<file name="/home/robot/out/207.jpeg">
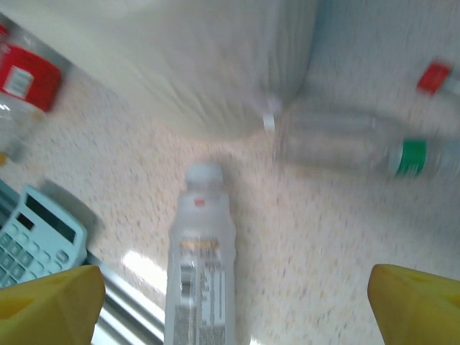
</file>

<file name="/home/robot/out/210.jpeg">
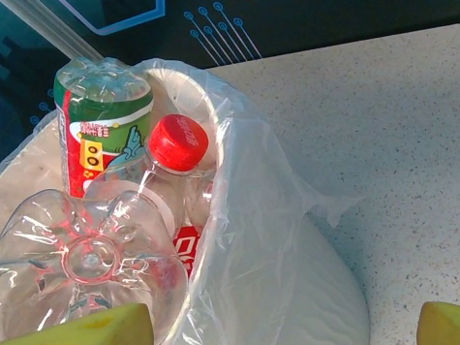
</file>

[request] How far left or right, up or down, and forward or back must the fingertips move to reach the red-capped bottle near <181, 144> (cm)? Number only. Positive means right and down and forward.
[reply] [-5.4, -0.1, 12.2]
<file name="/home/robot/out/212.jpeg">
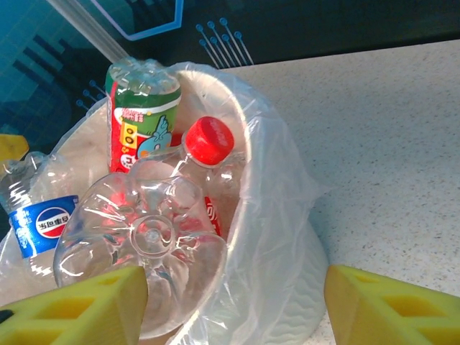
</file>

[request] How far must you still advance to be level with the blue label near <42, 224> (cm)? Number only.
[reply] 13.2
